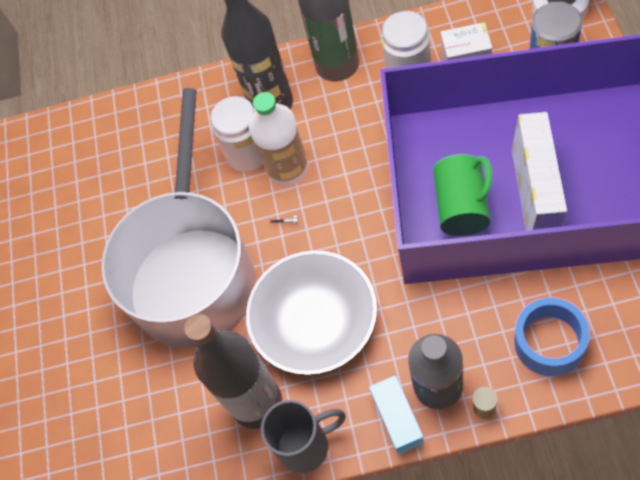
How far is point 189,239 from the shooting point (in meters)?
1.371

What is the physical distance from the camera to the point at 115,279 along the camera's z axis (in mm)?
1280

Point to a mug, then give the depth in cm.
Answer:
(296, 431), 121.1 cm

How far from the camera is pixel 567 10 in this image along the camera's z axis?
4.344 ft

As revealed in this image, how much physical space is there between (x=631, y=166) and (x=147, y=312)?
2.478 ft

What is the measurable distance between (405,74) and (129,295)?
53.1cm

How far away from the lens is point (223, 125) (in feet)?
4.340

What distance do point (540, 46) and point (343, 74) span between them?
0.318 meters

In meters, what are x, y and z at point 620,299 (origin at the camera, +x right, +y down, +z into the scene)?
(0.418, 0.083, 1.228)

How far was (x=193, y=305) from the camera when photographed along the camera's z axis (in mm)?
1320

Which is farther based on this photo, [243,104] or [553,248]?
[243,104]

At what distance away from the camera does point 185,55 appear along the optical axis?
2669mm

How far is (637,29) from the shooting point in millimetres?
2462

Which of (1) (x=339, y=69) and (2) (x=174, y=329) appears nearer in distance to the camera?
(2) (x=174, y=329)

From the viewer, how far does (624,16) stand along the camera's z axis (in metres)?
2.488

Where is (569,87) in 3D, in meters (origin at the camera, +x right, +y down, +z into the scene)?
(0.388, -0.237, 1.371)

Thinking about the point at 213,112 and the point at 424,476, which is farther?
the point at 424,476

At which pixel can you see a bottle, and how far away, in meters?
[232, 372], 1.047 meters

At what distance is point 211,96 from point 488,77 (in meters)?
0.466
